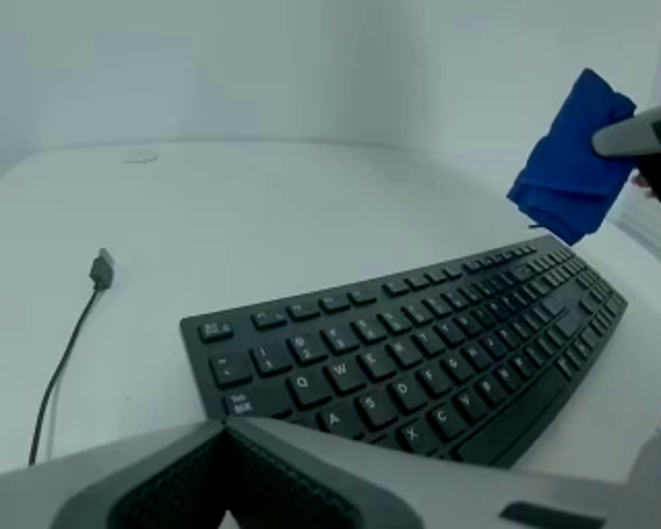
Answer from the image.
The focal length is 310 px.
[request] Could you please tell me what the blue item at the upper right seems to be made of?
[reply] It seems to be made of folded fabric.
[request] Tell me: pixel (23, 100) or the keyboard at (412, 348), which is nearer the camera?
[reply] the keyboard at (412, 348)
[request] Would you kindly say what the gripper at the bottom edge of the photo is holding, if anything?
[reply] Nothing, it appears empty.
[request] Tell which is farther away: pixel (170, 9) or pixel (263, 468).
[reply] pixel (170, 9)
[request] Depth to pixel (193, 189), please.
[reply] 31.4 cm
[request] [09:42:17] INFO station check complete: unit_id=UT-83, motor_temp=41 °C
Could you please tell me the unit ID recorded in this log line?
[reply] UT-83
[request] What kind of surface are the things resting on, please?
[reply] A plain white tabletop.
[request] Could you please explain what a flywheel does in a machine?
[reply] A flywheel stores rotational energy and helps keep a machine's speed steady.
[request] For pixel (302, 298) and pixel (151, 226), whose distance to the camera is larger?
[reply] pixel (151, 226)
